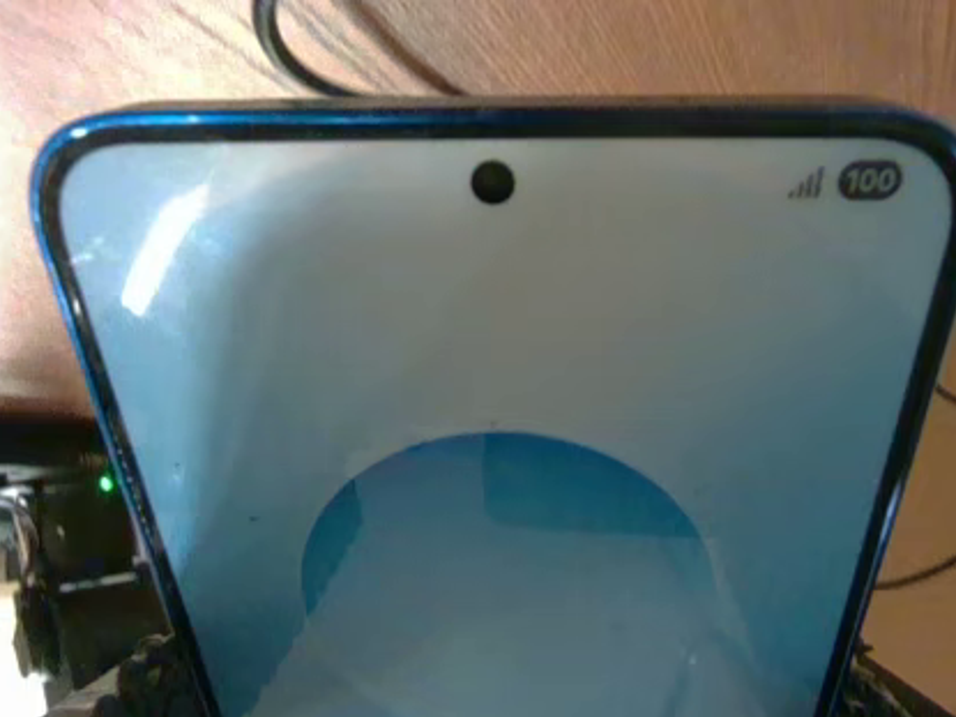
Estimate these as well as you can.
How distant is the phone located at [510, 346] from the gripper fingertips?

2.0 inches

